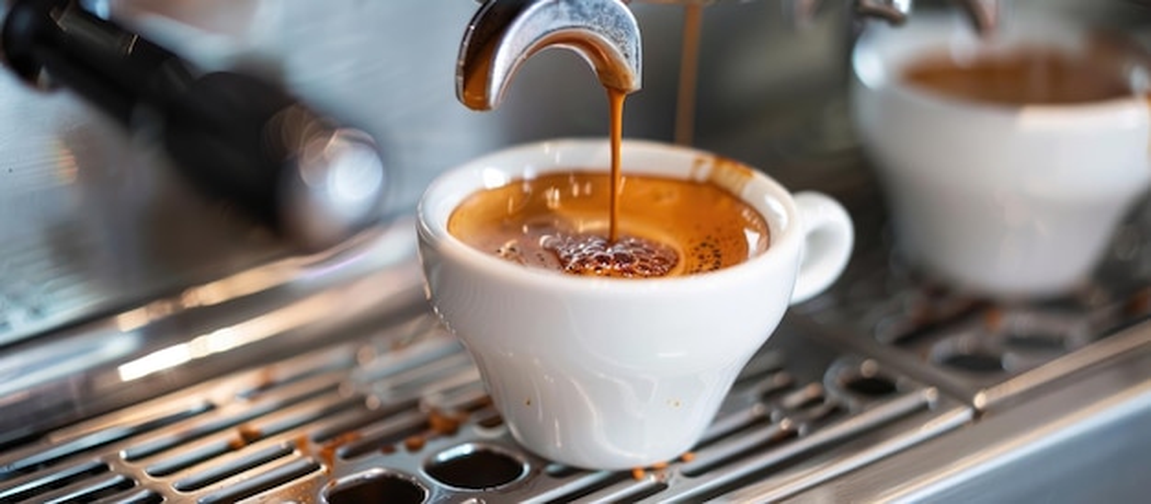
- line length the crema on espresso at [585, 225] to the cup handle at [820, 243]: 0.049 m
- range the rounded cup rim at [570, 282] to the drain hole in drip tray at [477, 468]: 0.059 m
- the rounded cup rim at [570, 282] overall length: 0.067 m
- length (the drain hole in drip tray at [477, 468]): 0.019 m
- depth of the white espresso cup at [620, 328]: 0.367 m
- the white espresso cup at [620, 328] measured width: 0.067 m
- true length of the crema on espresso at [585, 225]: 0.059 m
